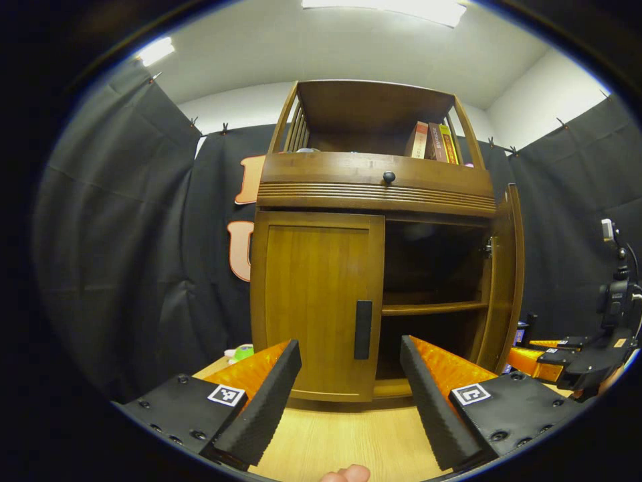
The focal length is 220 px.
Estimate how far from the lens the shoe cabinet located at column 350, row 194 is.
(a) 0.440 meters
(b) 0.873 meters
(a) 0.440 meters
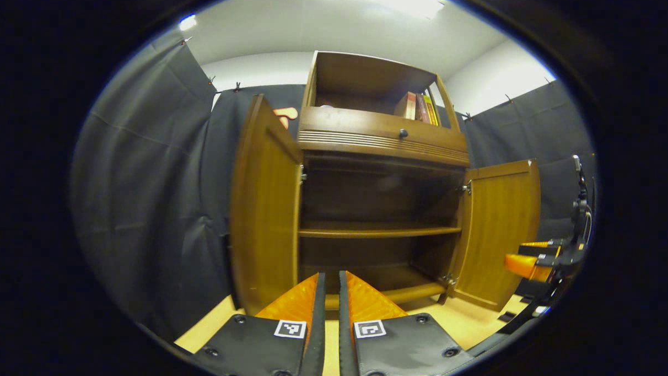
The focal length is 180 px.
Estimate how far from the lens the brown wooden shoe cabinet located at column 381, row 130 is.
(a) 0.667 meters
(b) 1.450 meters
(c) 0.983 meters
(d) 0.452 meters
(d) 0.452 meters
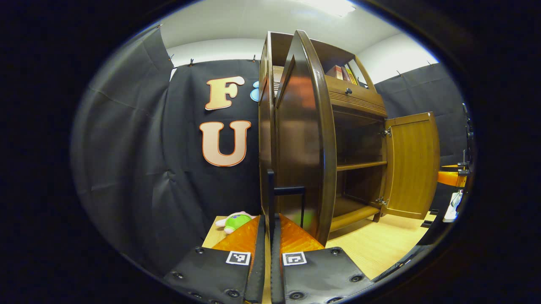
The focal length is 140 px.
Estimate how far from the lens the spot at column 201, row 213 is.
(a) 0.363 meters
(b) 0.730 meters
(b) 0.730 meters
